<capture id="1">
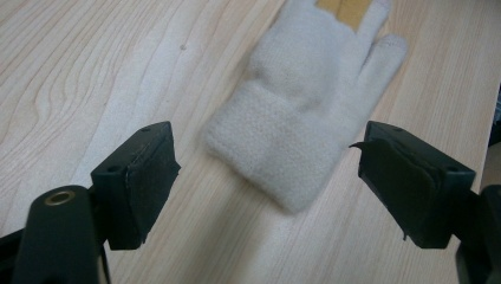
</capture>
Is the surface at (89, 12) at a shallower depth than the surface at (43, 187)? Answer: Nope.
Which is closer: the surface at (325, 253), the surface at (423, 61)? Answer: surface at (325, 253)
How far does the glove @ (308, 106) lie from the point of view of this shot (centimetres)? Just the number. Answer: 16.6
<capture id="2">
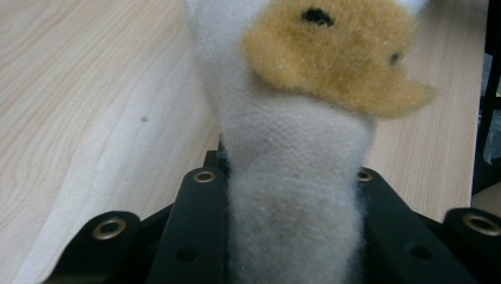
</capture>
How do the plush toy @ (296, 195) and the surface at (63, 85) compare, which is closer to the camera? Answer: plush toy @ (296, 195)
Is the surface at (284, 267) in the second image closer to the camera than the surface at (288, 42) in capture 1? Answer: Yep.
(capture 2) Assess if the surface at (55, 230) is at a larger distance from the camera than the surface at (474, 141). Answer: Nope.
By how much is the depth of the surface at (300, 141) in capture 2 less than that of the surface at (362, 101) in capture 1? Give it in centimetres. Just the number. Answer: 12.2
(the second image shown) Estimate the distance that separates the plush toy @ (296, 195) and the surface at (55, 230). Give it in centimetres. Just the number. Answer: 14.5
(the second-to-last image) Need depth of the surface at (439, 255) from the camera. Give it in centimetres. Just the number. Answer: 16.6
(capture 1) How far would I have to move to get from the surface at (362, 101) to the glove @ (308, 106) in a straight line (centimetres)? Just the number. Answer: 5.0
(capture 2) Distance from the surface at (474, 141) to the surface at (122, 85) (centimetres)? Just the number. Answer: 28.0
